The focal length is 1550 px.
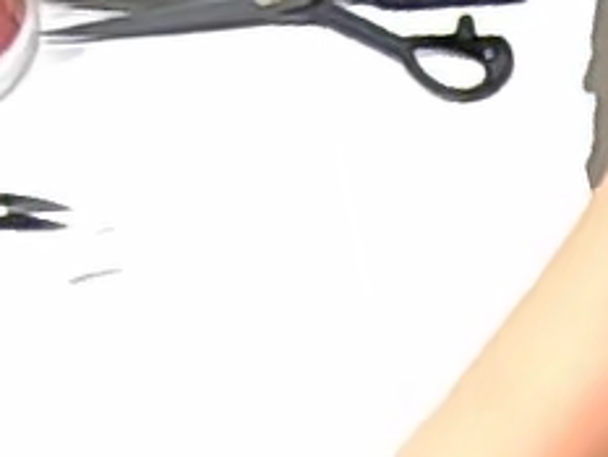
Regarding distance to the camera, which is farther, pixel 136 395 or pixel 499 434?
pixel 136 395

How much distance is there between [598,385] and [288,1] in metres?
0.486

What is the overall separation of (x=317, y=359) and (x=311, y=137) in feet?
0.419

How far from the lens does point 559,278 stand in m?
0.419

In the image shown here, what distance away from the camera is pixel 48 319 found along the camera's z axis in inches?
29.10

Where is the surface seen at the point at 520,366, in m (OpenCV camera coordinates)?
(0.057, 0.037, 0.416)

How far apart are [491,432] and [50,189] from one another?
1.374ft

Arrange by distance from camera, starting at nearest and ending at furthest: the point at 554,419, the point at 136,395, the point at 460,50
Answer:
1. the point at 554,419
2. the point at 136,395
3. the point at 460,50

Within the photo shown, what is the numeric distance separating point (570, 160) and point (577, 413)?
1.253ft

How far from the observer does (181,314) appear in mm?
740

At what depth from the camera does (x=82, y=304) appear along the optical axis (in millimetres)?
743

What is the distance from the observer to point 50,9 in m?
0.856

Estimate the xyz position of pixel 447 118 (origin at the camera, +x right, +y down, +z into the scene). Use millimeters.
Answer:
(73, -56, 799)

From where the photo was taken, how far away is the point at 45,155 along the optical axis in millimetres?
801

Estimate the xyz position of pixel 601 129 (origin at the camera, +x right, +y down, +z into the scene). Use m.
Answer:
(0.147, -0.049, 0.779)

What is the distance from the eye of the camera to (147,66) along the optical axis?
83.7cm

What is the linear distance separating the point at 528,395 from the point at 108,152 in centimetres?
42.6

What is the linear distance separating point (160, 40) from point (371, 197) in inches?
6.37

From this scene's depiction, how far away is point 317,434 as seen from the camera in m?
0.716

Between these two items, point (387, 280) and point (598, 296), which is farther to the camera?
point (387, 280)

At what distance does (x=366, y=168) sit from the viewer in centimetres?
78.0

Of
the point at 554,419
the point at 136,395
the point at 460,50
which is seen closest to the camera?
the point at 554,419

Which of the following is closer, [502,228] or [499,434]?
[499,434]
